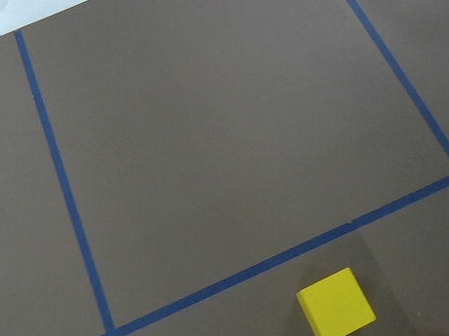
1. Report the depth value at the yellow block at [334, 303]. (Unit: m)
about 0.406 m
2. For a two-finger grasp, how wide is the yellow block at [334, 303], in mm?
about 54 mm
